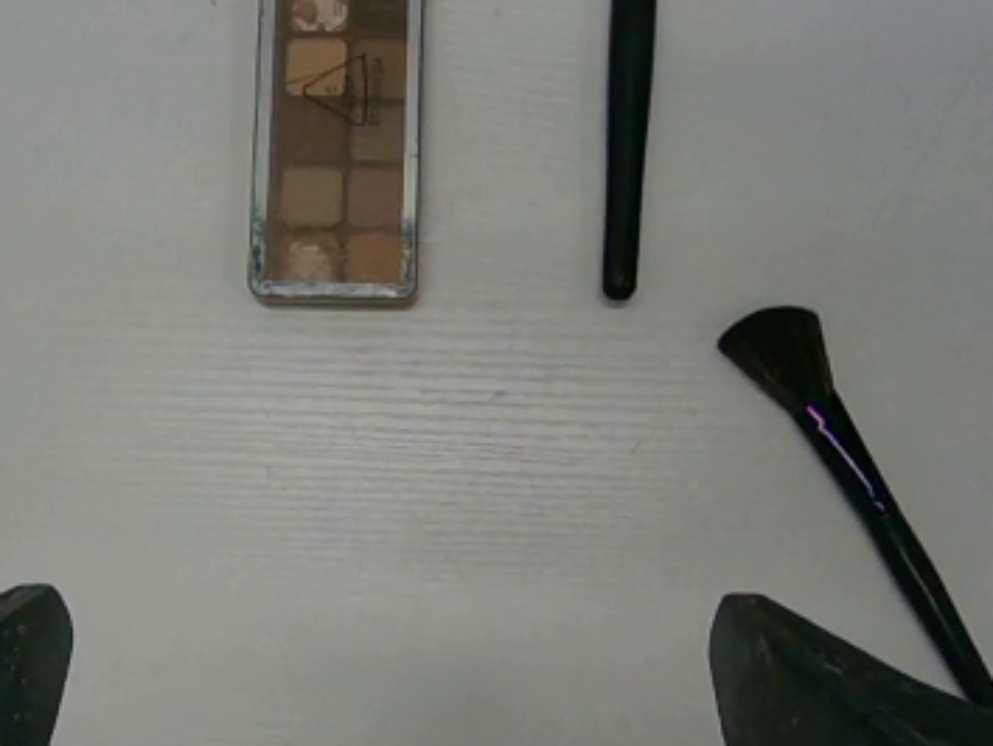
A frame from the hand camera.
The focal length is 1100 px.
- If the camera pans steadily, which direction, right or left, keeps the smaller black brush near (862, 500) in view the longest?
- Right.
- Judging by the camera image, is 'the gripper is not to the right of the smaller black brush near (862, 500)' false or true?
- True.
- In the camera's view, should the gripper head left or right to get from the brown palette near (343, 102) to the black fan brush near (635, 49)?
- Right.
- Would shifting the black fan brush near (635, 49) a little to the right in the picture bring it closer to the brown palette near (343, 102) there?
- No.
